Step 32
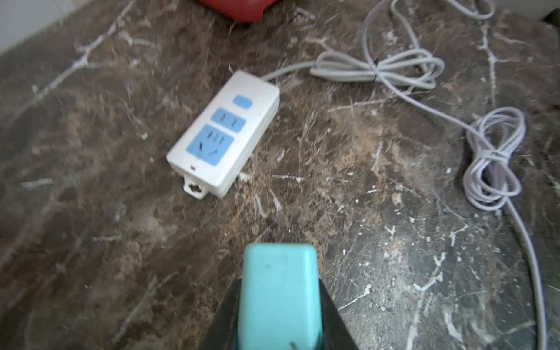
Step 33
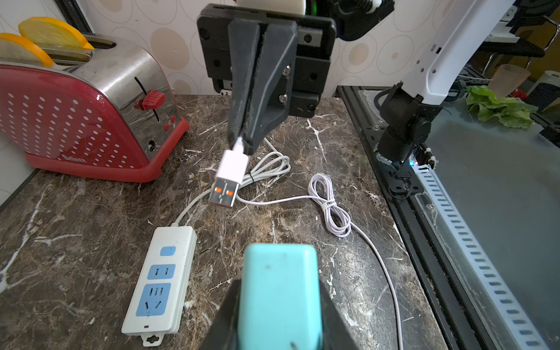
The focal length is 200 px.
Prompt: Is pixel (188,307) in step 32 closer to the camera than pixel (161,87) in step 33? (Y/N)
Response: Y

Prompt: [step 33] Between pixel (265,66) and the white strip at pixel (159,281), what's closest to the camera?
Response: Pixel (265,66)

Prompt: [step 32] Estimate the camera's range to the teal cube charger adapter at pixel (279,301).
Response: ~0.064 m

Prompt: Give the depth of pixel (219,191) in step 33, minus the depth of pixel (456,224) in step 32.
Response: -0.112 m

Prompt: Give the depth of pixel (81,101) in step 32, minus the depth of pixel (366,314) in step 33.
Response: -0.049 m

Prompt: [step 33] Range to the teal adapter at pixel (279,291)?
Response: ~0.065 m

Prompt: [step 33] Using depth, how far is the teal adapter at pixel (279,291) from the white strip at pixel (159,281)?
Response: ~0.278 m

